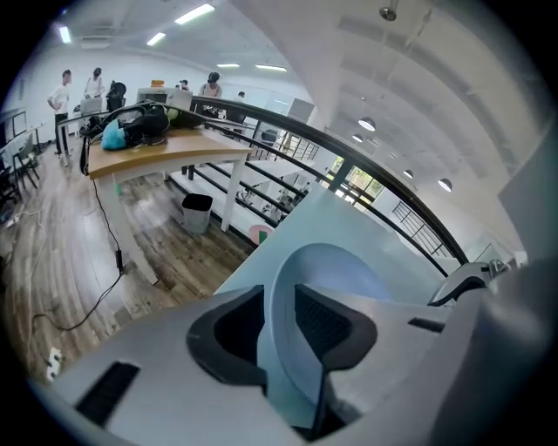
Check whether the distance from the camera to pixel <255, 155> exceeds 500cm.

Nope

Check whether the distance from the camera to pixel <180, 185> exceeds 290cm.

Nope

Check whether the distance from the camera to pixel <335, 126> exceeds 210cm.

Yep

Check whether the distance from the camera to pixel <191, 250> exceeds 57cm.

Yep

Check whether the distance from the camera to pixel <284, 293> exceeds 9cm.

Yep

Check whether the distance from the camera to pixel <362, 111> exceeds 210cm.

Yep

